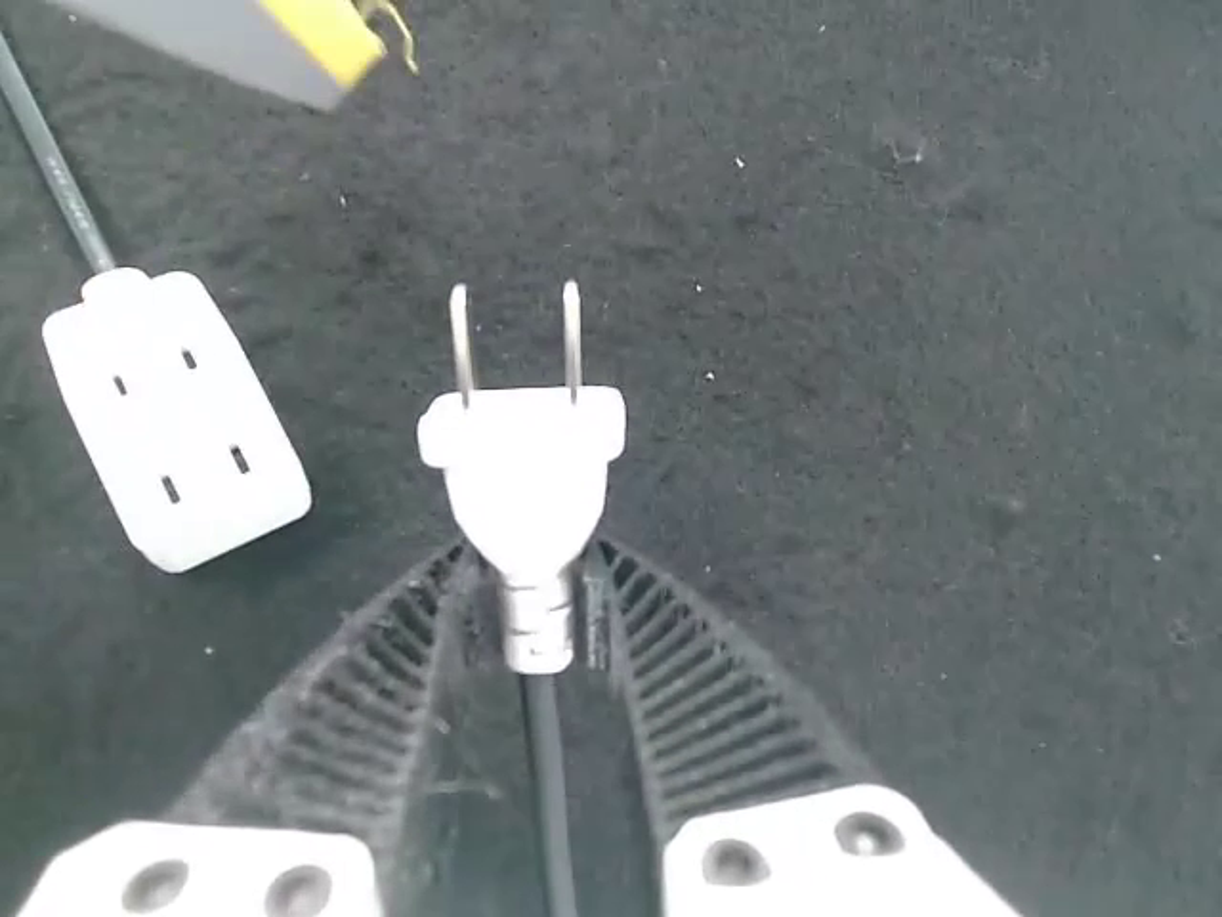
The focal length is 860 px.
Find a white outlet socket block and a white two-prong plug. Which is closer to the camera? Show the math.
White outlet socket block: pixel (174, 440), depth: about 15.2 cm
White two-prong plug: pixel (520, 449), depth: about 10.9 cm
Compare the depths: 10.9 < 15.2
Closer: white two-prong plug
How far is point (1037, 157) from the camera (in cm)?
25.7
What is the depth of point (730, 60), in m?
0.24
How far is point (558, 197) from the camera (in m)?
0.21
